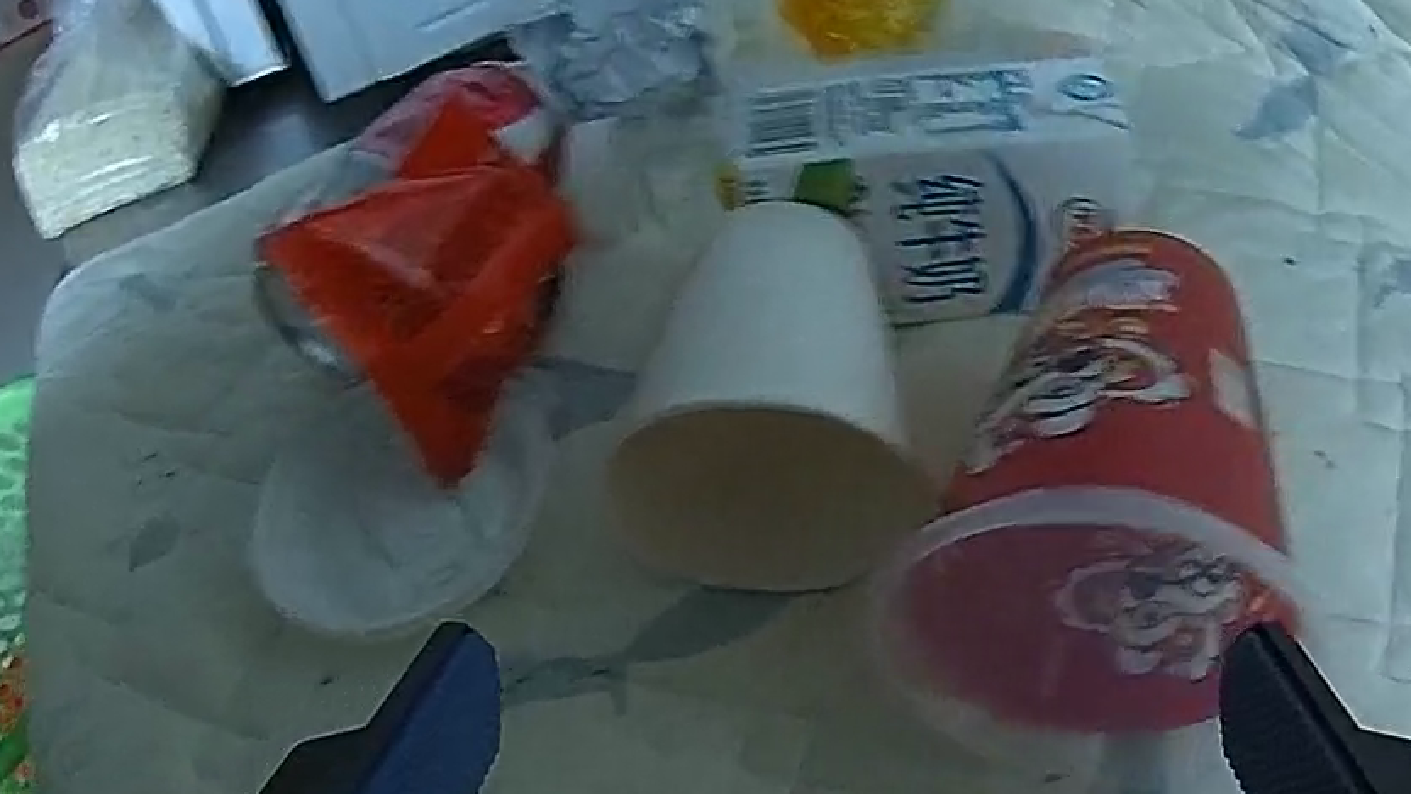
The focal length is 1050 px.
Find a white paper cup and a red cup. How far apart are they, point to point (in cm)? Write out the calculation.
White paper cup: pixel (764, 462), depth ≈ 22.8 cm
Red cup: pixel (1084, 577), depth ≈ 24.3 cm
Gap across the image ≈ 8.1 cm
Depth gap = 24.3 - 22.8 = 1.5 cm
Distance = sqrt(gap across the image^2 + depth gap^2) = sqrt(8.1^2 + 1.5^2) = 8.2 cm
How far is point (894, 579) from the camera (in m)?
0.19
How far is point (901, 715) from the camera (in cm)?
23.4
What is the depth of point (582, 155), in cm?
34.3
